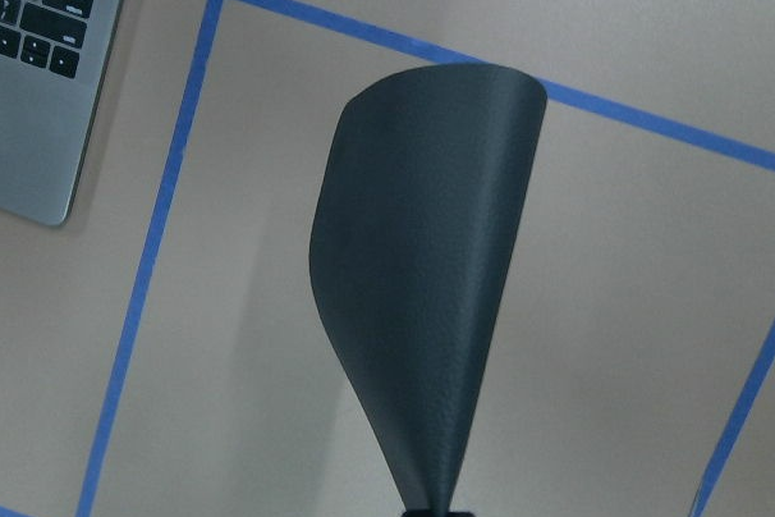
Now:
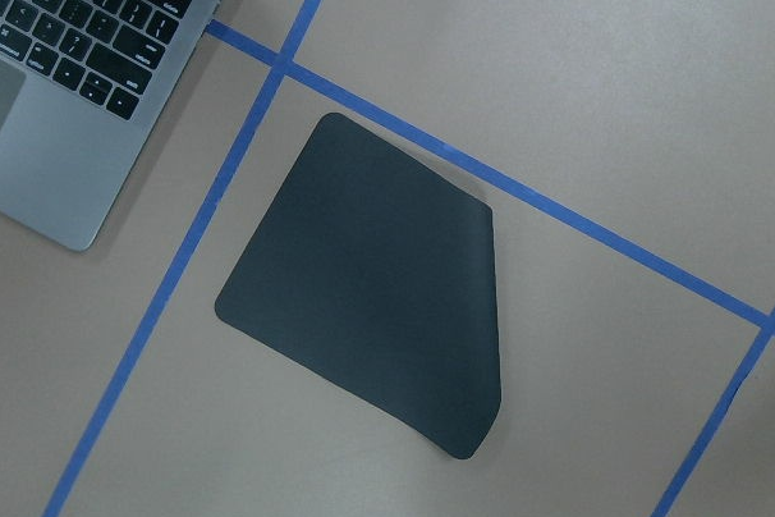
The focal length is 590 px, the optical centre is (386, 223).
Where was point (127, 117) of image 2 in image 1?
[71, 75]
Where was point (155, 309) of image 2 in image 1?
[143, 273]
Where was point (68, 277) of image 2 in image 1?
[53, 254]
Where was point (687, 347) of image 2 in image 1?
[741, 226]
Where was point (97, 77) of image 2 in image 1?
[34, 39]
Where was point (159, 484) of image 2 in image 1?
[184, 451]
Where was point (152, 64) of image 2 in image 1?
[84, 13]
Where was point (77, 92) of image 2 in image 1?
[18, 60]
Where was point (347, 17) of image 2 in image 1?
out of view
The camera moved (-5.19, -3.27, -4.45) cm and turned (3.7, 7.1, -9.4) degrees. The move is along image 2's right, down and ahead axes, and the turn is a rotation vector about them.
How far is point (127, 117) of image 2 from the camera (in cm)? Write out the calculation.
Same point in image 1: (71, 75)
Lens distortion: small
Corrected for the turn = (71, 75) rotated by (-3.7, -7.1, 9.4) degrees = (5, 47)
Parallax in x = 5 − 127 = -122 px
Pixels from centre = 5 − 386 = -381 px
Depth = (focal length × move right − pixels from centre × move ahead) ÷ parallax = (590 × (-5.19) − (-381) × (-4.45)) ÷ (-122) = (-3062.1 − 1695.45) ÷ (-122) = -4757.55 ÷ (-122) = 39.0 cm
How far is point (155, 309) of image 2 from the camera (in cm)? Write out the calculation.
Same point in image 1: (143, 273)
Lens distortion: small
Corrected for the turn = (143, 273) rotated by (-3.7, -7.1, 9.4) degrees = (42, 266)
Parallax in x = 42 − 155 = -113 px
Pixels from centre = 42 − 386 = -344 px
Depth = (focal length × move right − pixels from centre × move ahead) ÷ parallax = (590 × (-5.19) − (-344) × (-4.45)) ÷ (-113) = (-3062.1 − 1530.8) ÷ (-113) = -4592.9 ÷ (-113) = 40.6 cm
